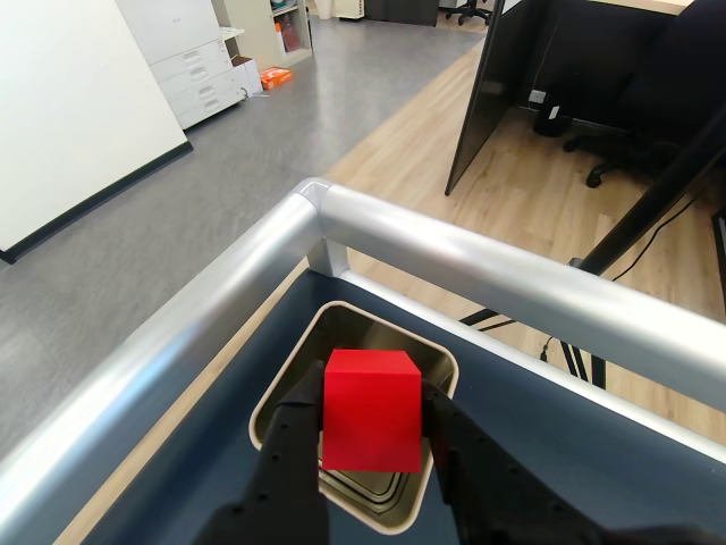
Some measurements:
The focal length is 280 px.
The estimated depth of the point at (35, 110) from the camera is 101.7 centimeters.
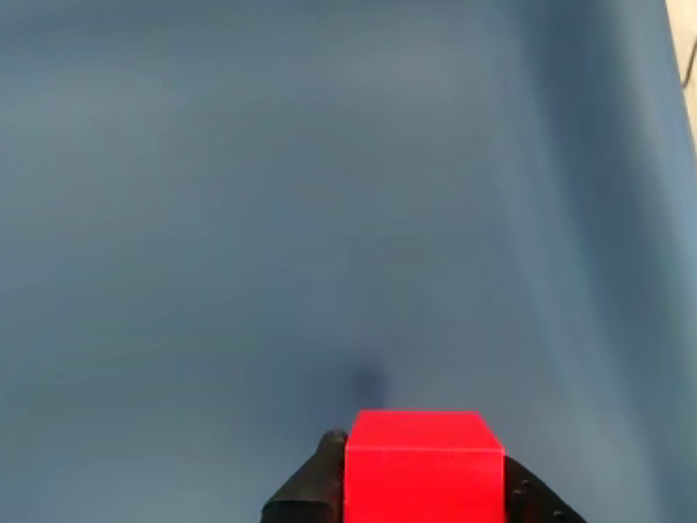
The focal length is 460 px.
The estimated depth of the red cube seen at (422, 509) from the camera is 10.2 centimeters.
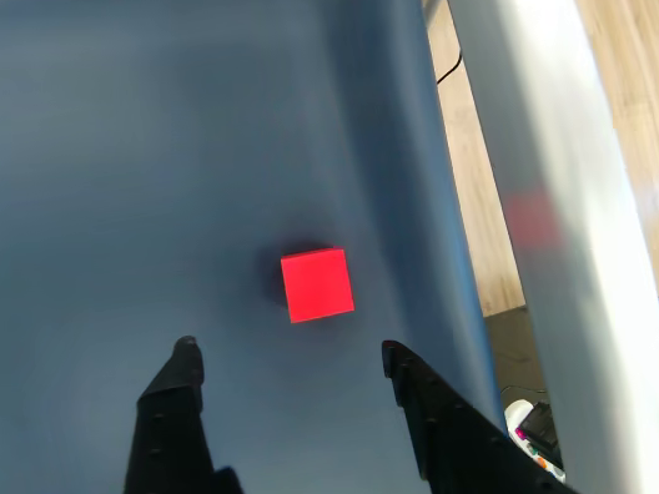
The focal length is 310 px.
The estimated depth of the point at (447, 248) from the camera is 21.5 centimeters.
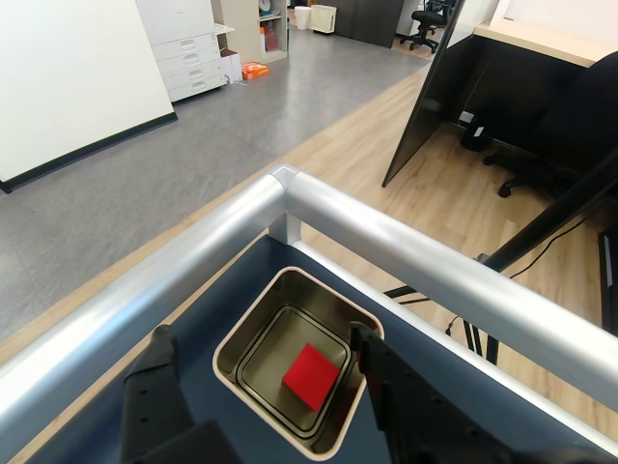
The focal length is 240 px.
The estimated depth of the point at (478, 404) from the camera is 19.5 centimeters.
